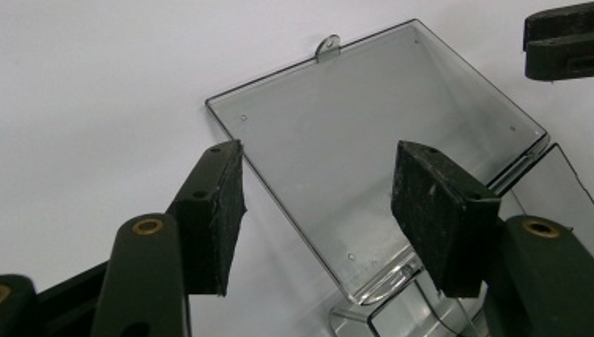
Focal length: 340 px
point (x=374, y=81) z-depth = 23.6 cm
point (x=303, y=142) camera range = 20.1 cm
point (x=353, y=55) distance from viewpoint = 23.4 cm
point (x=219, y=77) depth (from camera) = 19.1 cm
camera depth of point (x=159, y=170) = 16.5 cm
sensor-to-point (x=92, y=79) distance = 16.3 cm
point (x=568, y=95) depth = 32.6 cm
